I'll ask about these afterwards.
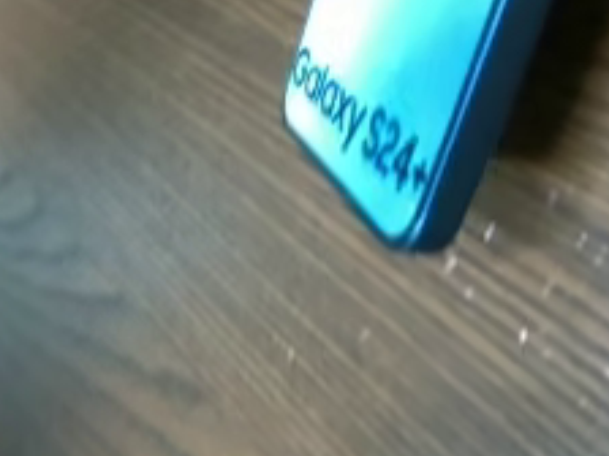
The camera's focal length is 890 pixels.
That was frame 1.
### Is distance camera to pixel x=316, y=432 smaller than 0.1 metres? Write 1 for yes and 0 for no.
0

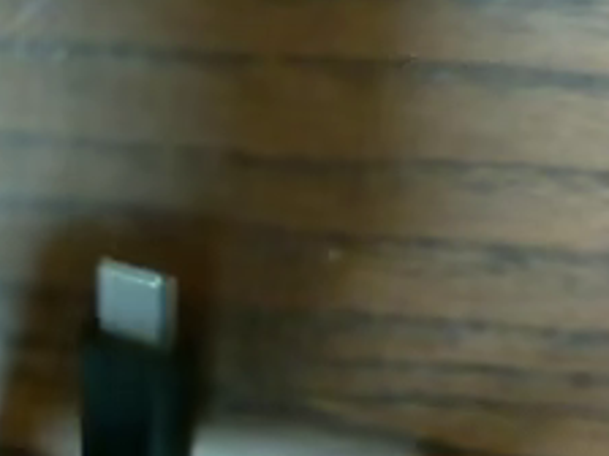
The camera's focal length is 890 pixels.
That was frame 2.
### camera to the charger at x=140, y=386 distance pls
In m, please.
0.087

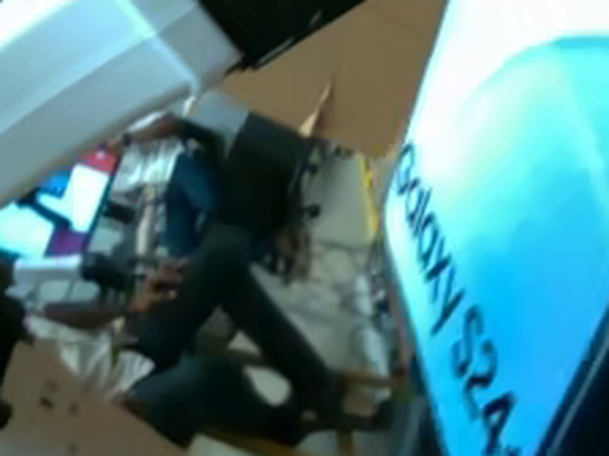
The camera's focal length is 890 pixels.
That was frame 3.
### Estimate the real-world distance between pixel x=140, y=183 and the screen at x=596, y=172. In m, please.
3.306

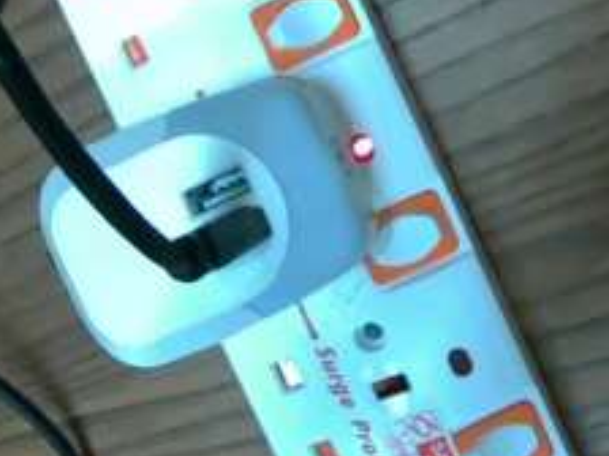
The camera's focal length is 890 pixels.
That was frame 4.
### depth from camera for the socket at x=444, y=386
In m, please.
0.207

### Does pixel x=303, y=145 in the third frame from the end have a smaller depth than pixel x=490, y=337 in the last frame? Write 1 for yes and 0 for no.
1

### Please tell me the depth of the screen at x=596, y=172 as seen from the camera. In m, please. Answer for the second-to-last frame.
0.082

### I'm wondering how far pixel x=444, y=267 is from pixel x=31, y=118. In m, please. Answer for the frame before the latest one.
0.190

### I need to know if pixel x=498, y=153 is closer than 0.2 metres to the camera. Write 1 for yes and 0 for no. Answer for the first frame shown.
1

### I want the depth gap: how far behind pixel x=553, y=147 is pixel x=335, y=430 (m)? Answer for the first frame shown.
0.038

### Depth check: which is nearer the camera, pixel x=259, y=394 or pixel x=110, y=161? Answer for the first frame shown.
pixel x=259, y=394

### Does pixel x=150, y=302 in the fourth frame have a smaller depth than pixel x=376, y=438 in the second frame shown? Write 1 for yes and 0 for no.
0

